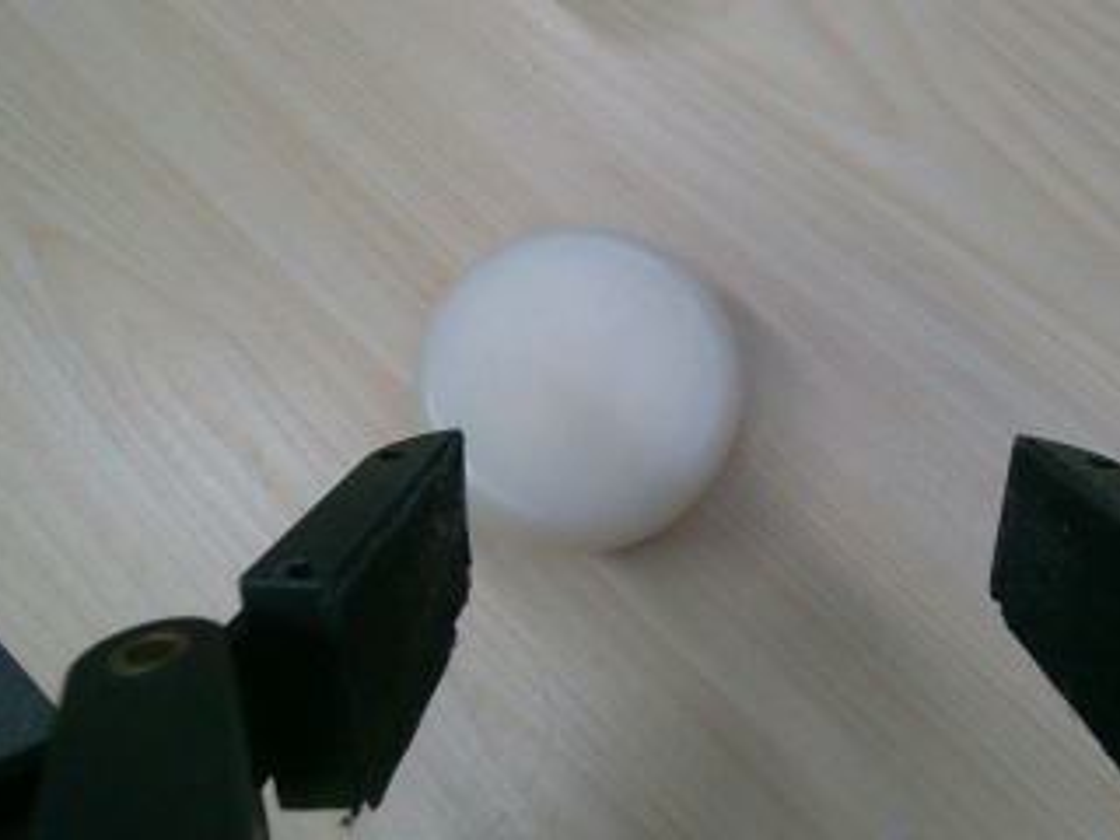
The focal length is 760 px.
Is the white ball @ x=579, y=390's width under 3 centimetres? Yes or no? no
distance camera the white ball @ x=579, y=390 The camera is 14.4 centimetres from the white ball @ x=579, y=390.
